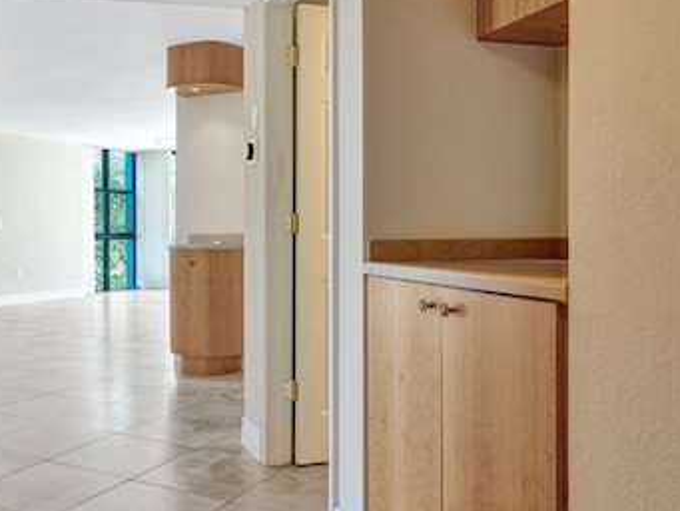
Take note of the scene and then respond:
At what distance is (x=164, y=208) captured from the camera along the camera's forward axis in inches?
490

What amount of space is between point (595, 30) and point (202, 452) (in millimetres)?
2722

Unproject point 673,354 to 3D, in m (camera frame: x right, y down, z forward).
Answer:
(0.47, 0.14, 1.15)

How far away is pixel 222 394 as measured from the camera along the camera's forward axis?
473cm

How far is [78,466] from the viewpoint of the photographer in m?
3.20

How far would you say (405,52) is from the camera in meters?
2.27

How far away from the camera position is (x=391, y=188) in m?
2.27

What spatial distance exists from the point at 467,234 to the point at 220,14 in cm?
271

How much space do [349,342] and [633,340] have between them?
1.29 meters

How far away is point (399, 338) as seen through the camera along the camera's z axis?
209cm

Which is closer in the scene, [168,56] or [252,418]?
[252,418]

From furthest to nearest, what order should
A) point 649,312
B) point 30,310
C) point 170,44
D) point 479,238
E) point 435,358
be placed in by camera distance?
point 30,310
point 170,44
point 479,238
point 435,358
point 649,312

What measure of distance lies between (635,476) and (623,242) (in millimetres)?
356

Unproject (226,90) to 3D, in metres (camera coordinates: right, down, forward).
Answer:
(-0.86, -1.25, 5.60)

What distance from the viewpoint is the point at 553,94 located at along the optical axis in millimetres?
2412

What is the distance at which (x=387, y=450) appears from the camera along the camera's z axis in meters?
2.17

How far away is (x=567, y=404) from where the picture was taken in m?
1.48

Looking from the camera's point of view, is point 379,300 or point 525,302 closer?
point 525,302

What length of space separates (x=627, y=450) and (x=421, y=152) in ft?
4.00

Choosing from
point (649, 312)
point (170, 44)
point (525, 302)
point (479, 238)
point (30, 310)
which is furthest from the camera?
point (30, 310)

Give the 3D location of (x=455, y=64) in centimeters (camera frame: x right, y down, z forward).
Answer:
(34, -58, 232)

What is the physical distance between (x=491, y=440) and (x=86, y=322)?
7.16 m
